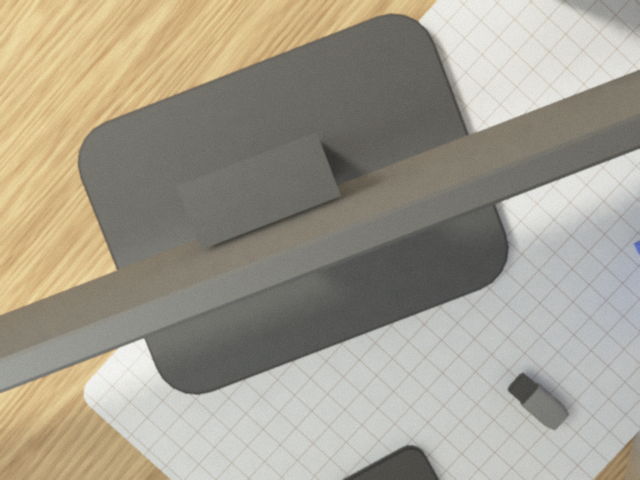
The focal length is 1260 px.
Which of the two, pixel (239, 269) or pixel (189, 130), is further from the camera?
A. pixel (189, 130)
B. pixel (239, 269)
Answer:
A.
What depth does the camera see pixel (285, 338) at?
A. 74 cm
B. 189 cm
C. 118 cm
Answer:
A.
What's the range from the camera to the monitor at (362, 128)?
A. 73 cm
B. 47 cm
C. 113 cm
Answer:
A.
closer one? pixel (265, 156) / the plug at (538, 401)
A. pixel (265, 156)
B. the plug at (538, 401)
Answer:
A.
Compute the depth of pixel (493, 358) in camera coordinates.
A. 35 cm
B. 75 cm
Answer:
B.
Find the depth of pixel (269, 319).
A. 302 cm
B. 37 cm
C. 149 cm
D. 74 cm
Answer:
D.
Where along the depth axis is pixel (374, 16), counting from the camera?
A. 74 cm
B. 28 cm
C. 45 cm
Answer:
A.
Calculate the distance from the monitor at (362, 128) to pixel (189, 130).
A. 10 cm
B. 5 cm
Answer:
A.
